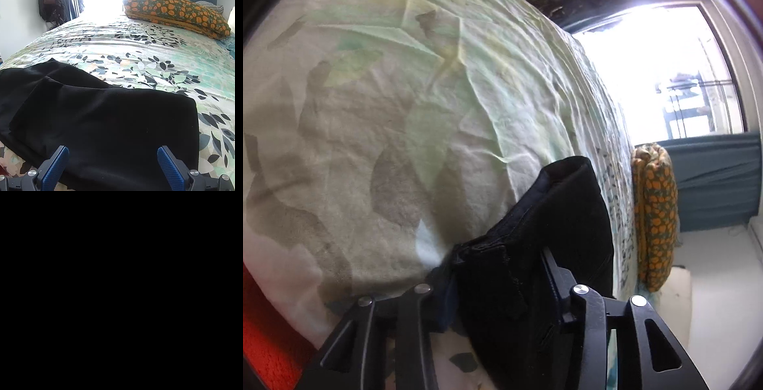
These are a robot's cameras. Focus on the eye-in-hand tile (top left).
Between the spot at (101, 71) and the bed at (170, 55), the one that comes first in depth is the spot at (101, 71).
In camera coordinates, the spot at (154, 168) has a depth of 12 cm.
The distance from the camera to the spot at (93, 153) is 14 cm.
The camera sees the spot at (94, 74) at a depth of 29 cm.
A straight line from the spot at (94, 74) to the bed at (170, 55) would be 30 cm long.
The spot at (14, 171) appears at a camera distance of 12 cm.
